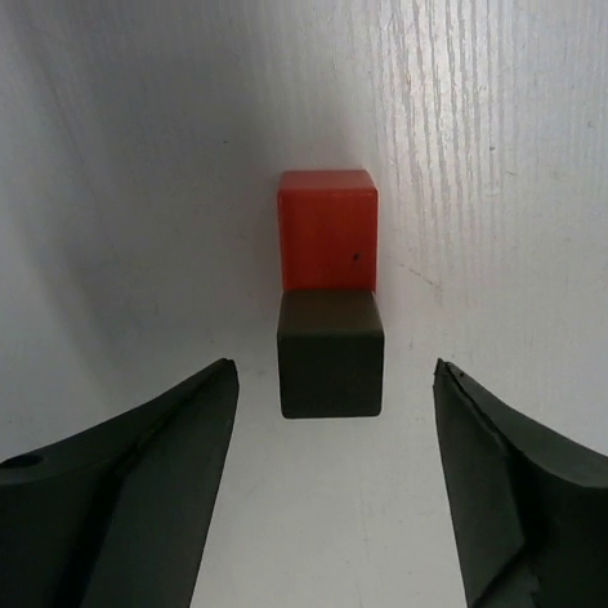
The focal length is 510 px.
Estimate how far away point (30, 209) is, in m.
0.171
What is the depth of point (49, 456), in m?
0.078
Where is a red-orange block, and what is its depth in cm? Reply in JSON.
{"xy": [326, 205], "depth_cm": 14.7}
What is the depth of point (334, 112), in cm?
16.4
